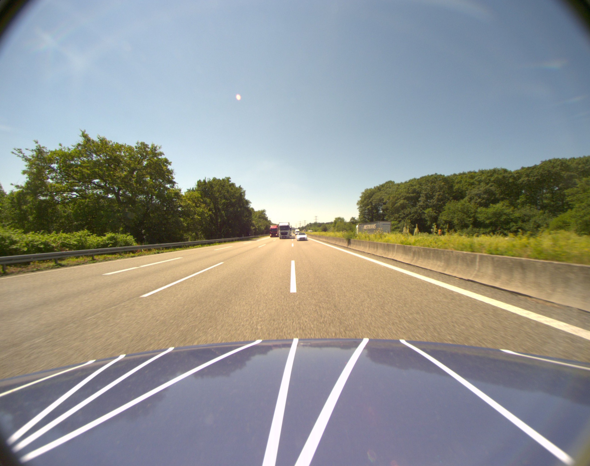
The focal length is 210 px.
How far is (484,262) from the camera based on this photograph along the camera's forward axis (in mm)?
5431

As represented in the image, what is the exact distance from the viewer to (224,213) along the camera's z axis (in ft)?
146

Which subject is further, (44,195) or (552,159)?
(552,159)

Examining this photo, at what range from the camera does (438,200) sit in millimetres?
74589

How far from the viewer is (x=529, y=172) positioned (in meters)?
68.3

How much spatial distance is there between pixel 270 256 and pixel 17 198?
30901 millimetres

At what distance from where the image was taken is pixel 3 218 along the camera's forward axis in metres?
21.4

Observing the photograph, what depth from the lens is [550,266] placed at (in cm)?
432

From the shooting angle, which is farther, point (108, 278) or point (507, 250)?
point (108, 278)

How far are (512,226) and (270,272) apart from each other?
76.1 metres

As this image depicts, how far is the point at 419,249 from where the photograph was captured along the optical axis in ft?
27.8

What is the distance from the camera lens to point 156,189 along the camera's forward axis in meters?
32.7

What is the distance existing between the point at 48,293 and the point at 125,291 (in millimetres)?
2386

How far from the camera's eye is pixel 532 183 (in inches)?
2760

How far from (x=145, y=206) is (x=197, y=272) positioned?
86.0ft

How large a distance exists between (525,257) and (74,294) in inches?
473

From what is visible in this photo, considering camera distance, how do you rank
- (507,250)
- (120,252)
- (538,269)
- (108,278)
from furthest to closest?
(120,252)
(108,278)
(507,250)
(538,269)

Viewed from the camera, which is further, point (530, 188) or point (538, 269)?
point (530, 188)

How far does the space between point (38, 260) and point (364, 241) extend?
707 inches

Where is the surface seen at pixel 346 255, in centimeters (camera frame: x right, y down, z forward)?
(329, 132, 1361)

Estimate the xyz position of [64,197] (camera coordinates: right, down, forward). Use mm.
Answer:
(-28418, -4658, 25384)

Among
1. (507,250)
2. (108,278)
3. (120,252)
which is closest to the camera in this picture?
(507,250)

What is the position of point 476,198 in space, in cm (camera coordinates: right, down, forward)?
(6106, -1260, 7010)
